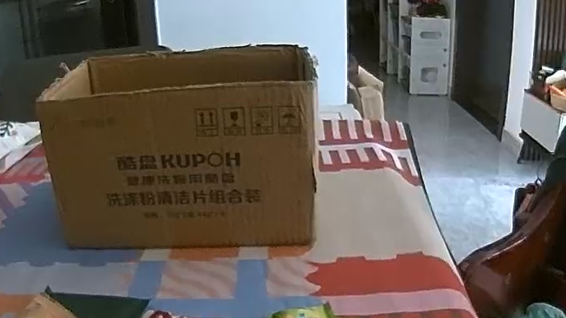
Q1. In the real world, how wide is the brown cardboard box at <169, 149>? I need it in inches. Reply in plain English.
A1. 8.8 inches

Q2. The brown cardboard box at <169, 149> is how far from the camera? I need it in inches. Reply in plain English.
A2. Around 15.6 inches.

